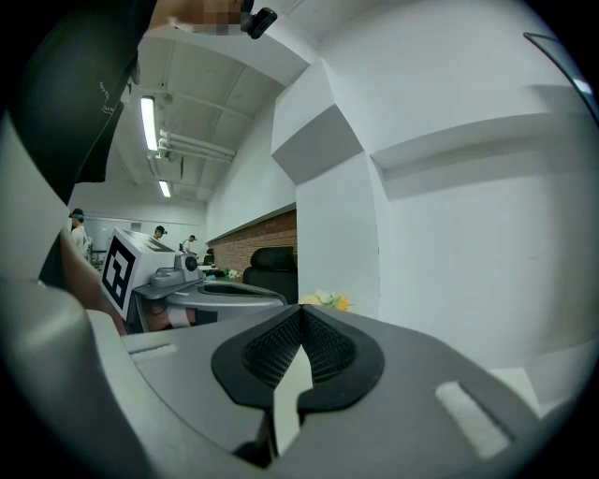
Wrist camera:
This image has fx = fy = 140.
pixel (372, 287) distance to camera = 423 millimeters
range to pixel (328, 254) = 571 millimeters
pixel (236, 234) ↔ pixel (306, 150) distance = 1813 millimeters
